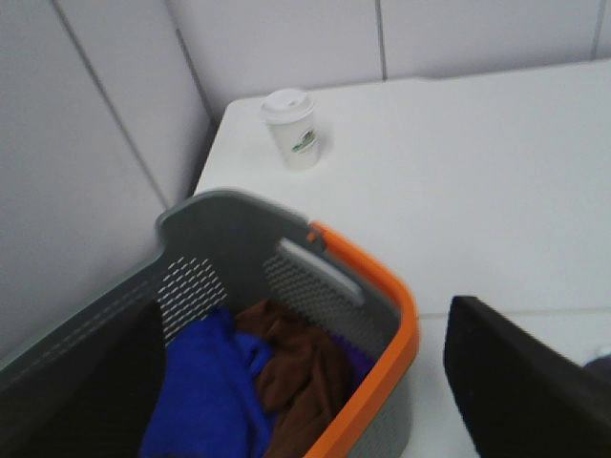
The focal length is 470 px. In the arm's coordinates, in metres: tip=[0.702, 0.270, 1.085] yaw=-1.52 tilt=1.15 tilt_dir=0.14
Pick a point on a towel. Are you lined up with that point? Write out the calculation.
Towel: at (208, 414)
Where the gripper would land if lowered straight down: below the picture
Gap right in the picture ≈ -0.136 m
Gap up in the picture ≈ 0.098 m
Picture right, in the arm's axes = (cos(yaw), sin(yaw)) = (cos(-1.52), sin(-1.52)) = (0.051, -0.999)
Picture up, in the arm's axes = (-sin(yaw), cos(yaw)) = (0.999, 0.051)
Move = gap right × picture right + gap up × picture up = -0.136 × (0.051, -0.999) + 0.098 × (0.999, 0.051) = (0.091, 0.141) m
Target = tip + move = (0.702, 0.270) + (0.091, 0.141) = (0.793, 0.411) m
Length of the move = √(0.091² + 0.141²) = 0.168 m
Lined up (within 0.02 m)? 0.168 ≥ 0.02, so no
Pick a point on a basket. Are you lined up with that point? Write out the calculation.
Basket: at (234, 250)
Where the gripper would land if lowered straight down: below the picture
Gap right in the picture ≈ -0.125 m
Gap up in the picture ≈ 0.262 m
Picture right, in the arm's axes = (cos(yaw), sin(yaw)) = (cos(-1.52), sin(-1.52)) = (0.051, -0.999)
Picture up, in the arm's axes = (-sin(yaw), cos(yaw)) = (0.999, 0.051)
Move = gap right × picture right + gap up × picture up = -0.125 × (0.051, -0.999) + 0.262 × (0.999, 0.051) = (0.255, 0.138) m
Target = tip + move = (0.702, 0.270) + (0.255, 0.138) = (0.957, 0.408) m
Length of the move = √(0.255² + 0.138²) = 0.290 m
Lined up (within 0.02 m)? 0.290 ≥ 0.02, so no
